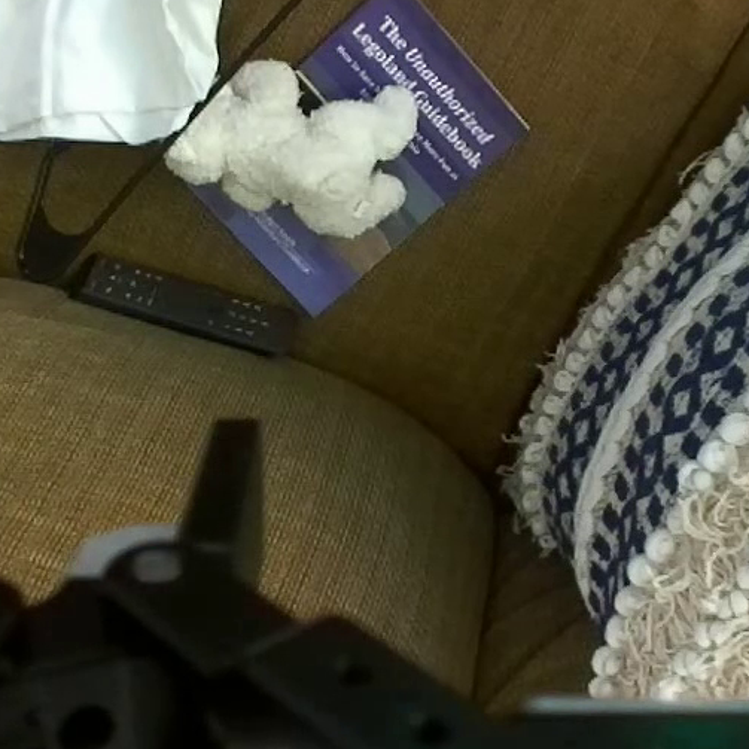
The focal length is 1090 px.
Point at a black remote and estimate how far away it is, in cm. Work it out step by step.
Position in the image: (142, 294)
Edge pixels: (82, 276), (291, 336)
Apparent span = √((291 − 82)² + (336 − 276)²) = 217 px
Actual span ≈ 18.3 cm
Depth = focal length × actual span / apparent span = 1090 × 18.3 / 217 = 91.9 cm
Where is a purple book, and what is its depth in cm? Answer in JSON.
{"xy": [387, 48], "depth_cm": 82.4}
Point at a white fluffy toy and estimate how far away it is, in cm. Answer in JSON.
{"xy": [295, 160], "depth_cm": 79.8}
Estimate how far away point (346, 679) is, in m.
0.090
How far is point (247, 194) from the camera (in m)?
0.854
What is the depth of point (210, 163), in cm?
82.6
